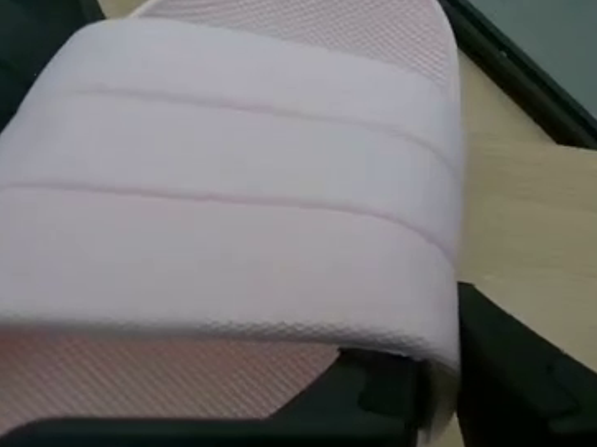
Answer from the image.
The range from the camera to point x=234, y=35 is 4.4 inches.
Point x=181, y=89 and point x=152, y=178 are 0.8 inches apart.
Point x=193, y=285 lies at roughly 3.3 inches from the camera.
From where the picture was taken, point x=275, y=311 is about 3.2 inches away.
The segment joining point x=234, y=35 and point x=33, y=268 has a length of 2.3 inches.
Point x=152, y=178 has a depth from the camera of 3.7 inches.
